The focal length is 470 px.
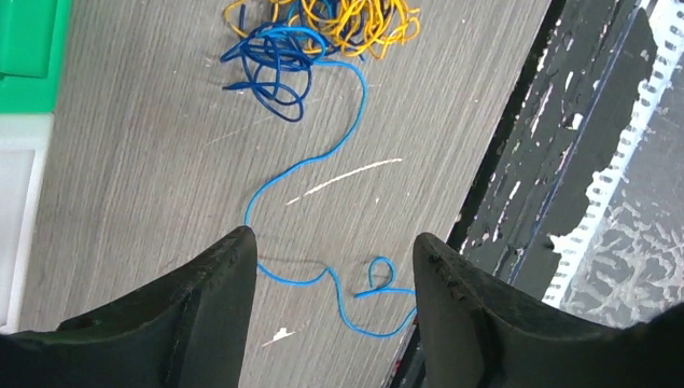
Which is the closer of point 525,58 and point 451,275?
point 451,275

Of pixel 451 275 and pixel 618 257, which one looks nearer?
pixel 451 275

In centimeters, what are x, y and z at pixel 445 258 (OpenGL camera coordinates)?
(2.5, -1.5, -11.4)

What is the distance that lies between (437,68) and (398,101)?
0.109 feet

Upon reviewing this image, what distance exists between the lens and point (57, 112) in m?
0.228

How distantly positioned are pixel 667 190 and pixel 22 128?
18.56 inches

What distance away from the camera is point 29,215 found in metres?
0.210

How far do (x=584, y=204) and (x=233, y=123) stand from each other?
0.940 ft

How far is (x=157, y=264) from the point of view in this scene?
0.274m

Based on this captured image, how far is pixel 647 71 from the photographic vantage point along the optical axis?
35.0cm

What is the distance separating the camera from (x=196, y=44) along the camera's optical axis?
0.781 feet

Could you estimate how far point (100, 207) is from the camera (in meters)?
0.251

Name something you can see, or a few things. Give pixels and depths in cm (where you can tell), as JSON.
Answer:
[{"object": "thin blue strand", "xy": [305, 162]}, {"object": "white plastic bin", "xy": [2, 221], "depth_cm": 20.0}]

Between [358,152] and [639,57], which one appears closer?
[358,152]

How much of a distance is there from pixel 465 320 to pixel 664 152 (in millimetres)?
395

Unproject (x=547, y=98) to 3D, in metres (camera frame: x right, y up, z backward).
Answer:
(0.147, 0.068, -0.329)

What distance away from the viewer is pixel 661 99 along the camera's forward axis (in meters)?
0.365

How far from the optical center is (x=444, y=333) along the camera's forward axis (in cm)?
10.2
